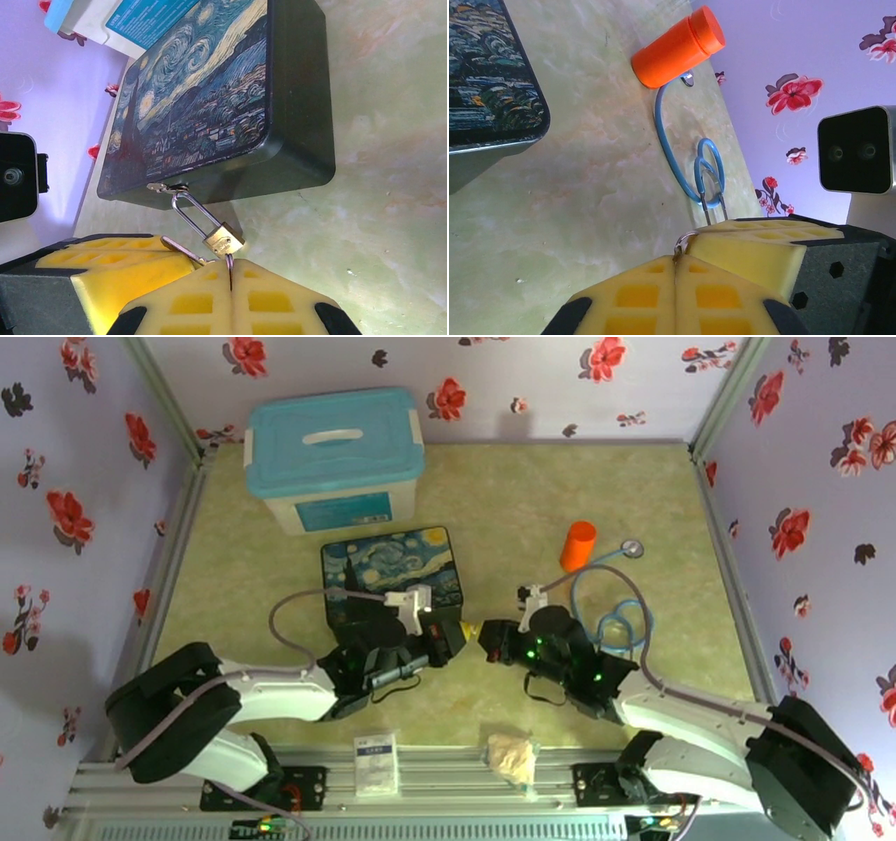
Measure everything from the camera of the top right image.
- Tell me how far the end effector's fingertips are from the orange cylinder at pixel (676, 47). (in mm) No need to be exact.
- Roughly 276 millimetres.
